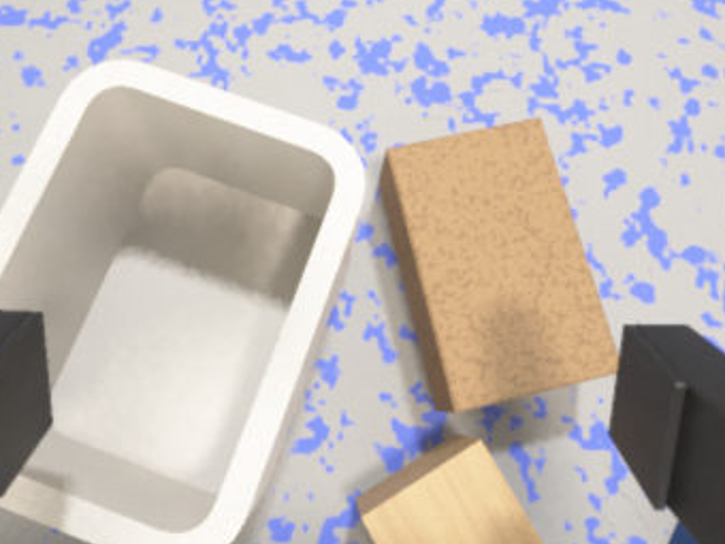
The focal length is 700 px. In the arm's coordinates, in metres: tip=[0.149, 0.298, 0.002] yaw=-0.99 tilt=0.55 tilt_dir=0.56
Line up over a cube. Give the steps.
Cube: pixel (455, 540)
Going straight down, the gripper lands at: (328, 385)
Offset right in the picture ≈ 0.030 m
Offset up in the picture ≈ -0.036 m
Picture right, in the arm's axes = (cos(yaw), sin(yaw)) = (cos(-0.99), sin(-0.99)) = (0.549, -0.836)
Picture up, in the arm's axes = (-sin(yaw), cos(yaw)) = (0.836, 0.549)
Move = offset right × picture right + offset up × picture up = 0.030 × (0.549, -0.836) + (-0.036) × (0.836, 0.549) = (-0.014, -0.045) m
New position = tip + move = (0.149, 0.298) + (-0.014, -0.045) = (0.135, 0.253) m
Distance to move = √((-0.014)² + (-0.045)²) = 0.047 m
Lined up before moving (within 0.02 m)? 0.047 ≥ 0.02, so no
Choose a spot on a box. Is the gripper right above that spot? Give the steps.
Box: pixel (493, 267)
Going straight down, the gripper lands at: (328, 385)
Offset right in the picture ≈ 0.043 m
Offset up in the picture ≈ 0.031 m
Picture right, in the arm's axes = (cos(yaw), sin(yaw)) = (cos(-0.99), sin(-0.99)) = (0.549, -0.836)
Picture up, in the arm's axes = (-sin(yaw), cos(yaw)) = (0.836, 0.549)
Move = offset right × picture right + offset up × picture up = 0.043 × (0.549, -0.836) + 0.031 × (0.836, 0.549) = (0.050, -0.019) m
New position = tip + move = (0.149, 0.298) + (0.050, -0.019) = (0.199, 0.279) m
Distance to move = √(0.050² + (-0.019)²) = 0.053 m
Lined up (within 0.02 m)? 0.053 ≥ 0.02, so no
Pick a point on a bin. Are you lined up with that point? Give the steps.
Bin: pixel (167, 301)
Going straight down, the gripper lands at: (328, 385)
Offset right in the picture ≈ -0.049 m
Offset up in the picture ≈ 0.024 m
Picture right, in the arm's axes = (cos(yaw), sin(yaw)) = (cos(-0.99), sin(-0.99)) = (0.549, -0.836)
Picture up, in the arm's axes = (-sin(yaw), cos(yaw)) = (0.836, 0.549)
Move = offset right × picture right + offset up × picture up = -0.049 × (0.549, -0.836) + 0.024 × (0.836, 0.549) = (-0.007, 0.054) m
New position = tip + move = (0.149, 0.298) + (-0.007, 0.054) = (0.142, 0.352) m
Distance to move = √((-0.007)² + 0.054²) = 0.054 m
Lined up (within 0.02 m)? 0.054 ≥ 0.02, so no
